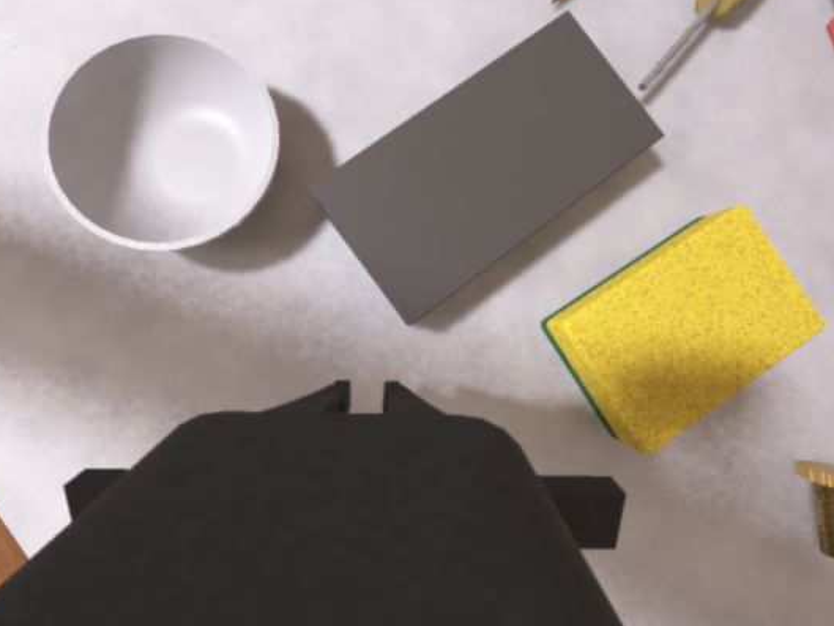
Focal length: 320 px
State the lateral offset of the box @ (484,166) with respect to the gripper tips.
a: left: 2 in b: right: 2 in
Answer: b
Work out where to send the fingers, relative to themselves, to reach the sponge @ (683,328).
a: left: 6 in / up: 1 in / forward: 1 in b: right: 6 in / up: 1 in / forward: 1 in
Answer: b
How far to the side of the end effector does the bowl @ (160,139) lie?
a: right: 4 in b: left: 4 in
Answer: b
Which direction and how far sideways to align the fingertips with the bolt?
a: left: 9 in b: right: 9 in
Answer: b
